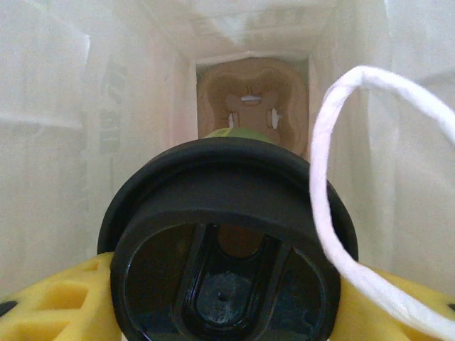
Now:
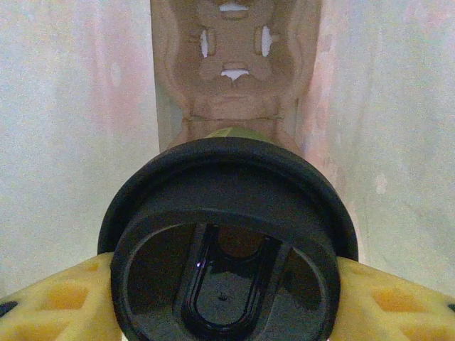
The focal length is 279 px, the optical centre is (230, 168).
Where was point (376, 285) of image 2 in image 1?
on the gripper
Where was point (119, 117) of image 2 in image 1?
hidden
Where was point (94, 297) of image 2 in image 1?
on the gripper
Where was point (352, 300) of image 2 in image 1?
on the gripper
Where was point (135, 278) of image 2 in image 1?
on the gripper
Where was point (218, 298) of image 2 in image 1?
moved
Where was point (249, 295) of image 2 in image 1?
moved
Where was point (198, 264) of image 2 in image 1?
moved
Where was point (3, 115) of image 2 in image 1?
hidden
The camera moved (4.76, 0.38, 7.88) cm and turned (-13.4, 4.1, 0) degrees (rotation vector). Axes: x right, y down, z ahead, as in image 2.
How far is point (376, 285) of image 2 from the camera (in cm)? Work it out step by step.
Match in image 1: it moves with the camera, so can't triangulate
Depth ≈ 7.2 cm
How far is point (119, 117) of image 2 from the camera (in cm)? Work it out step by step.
Match in image 1: hidden, so can't triangulate
Depth ≈ 21.0 cm
